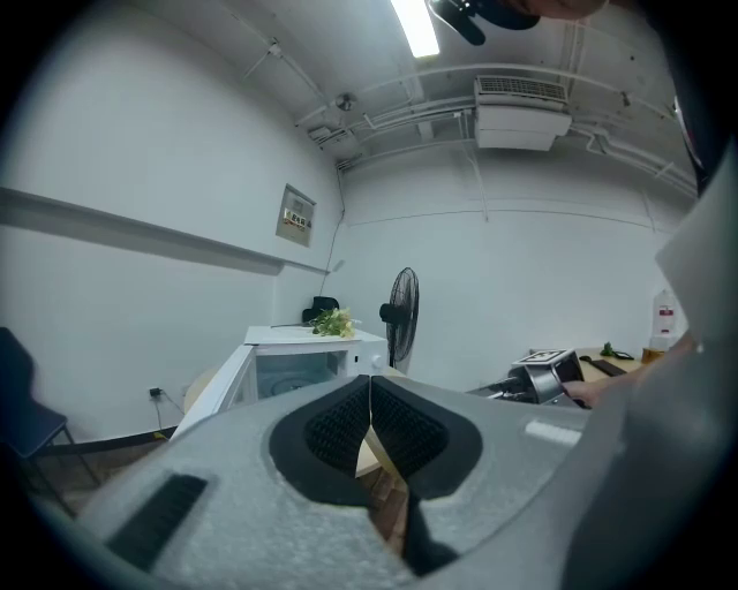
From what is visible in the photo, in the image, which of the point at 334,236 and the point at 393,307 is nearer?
the point at 393,307

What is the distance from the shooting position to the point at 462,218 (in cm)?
166.9

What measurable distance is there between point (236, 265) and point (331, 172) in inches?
67.57

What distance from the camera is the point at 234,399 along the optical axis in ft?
0.659

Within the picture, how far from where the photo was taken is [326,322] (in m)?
0.610

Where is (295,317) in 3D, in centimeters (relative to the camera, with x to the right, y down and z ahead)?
(-80.2, 25.7, 176.1)

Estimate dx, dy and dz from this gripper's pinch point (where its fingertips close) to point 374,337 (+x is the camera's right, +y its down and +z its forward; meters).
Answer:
(0.004, 0.112, 0.535)

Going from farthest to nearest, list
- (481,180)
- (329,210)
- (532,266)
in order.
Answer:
(329,210) > (481,180) > (532,266)

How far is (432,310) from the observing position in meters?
1.750

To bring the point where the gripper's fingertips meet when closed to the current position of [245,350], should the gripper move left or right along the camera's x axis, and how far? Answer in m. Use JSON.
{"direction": "left", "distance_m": 0.299}

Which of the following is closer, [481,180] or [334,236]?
[481,180]

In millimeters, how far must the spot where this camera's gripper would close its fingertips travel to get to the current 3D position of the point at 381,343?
498

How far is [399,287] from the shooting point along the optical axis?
1.549 metres

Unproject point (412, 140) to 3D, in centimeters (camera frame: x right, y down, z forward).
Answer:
(54.5, -203.9, 183.1)

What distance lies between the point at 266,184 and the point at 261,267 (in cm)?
75.4

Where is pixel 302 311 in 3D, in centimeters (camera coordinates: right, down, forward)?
(-75.5, 20.3, 184.4)

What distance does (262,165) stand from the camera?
46.18 inches

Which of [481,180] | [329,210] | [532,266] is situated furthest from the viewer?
[329,210]

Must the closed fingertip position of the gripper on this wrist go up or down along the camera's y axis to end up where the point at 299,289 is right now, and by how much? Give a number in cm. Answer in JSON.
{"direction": "up", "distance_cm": 9.3}

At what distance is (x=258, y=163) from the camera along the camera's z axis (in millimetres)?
1138

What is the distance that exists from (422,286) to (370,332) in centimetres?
79.4

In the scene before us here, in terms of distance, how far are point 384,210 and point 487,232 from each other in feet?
3.978

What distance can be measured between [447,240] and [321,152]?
1.895 meters

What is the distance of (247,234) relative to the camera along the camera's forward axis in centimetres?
116.9

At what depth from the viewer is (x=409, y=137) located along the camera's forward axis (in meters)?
1.841

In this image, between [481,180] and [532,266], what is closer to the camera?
[532,266]

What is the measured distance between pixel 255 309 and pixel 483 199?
8.352 feet
